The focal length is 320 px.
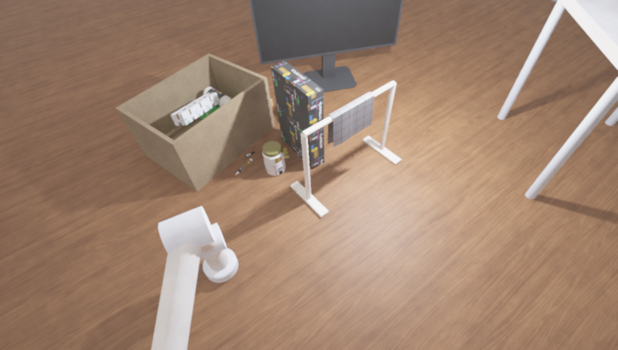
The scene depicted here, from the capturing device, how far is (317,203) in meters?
1.00

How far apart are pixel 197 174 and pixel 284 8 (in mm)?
688

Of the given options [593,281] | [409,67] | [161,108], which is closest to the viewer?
[593,281]

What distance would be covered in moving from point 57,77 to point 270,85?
1080 mm

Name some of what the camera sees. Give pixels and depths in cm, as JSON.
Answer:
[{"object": "jar", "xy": [273, 157], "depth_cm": 103.1}, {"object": "box", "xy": [299, 111], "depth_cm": 96.9}, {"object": "monitor", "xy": [323, 33], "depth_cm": 127.8}]

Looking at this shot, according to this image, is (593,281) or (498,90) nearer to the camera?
(593,281)

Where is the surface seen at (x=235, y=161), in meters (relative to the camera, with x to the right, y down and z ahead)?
(-0.268, -0.049, 1.154)

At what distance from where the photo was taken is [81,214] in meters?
1.03

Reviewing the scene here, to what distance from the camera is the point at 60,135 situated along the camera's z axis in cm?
129.3

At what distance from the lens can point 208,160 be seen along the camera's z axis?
1046mm

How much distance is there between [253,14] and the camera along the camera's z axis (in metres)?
1.17

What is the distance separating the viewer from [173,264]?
1.720 feet

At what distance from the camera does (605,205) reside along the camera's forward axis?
966 millimetres

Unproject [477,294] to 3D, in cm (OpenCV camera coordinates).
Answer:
(43.2, 30.5, 81.4)

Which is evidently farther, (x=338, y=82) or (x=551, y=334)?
(x=338, y=82)

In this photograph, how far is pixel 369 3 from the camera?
122.3cm

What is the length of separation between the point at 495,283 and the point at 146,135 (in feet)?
3.60

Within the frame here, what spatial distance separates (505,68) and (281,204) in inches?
47.92
